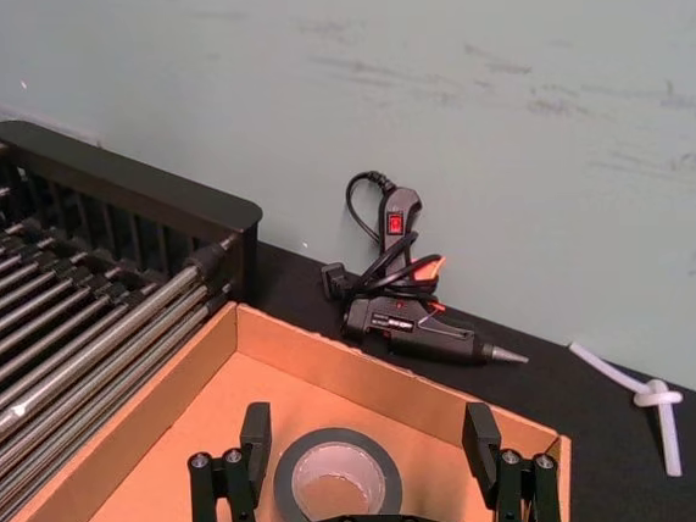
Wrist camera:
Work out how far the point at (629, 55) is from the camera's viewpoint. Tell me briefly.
Roughly 24.6 cm.
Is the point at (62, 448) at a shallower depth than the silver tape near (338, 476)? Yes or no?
yes
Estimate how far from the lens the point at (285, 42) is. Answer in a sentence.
That's 31.9 cm.
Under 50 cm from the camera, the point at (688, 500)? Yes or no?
yes
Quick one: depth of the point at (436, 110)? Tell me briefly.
Somewhere near 29.9 cm.
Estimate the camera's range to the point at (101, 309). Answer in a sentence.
It's roughly 31.2 cm from the lens.
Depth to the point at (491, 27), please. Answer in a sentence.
I'd estimate 26.5 cm.
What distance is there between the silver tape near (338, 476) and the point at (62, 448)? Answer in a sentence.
I'd say 12.8 cm.
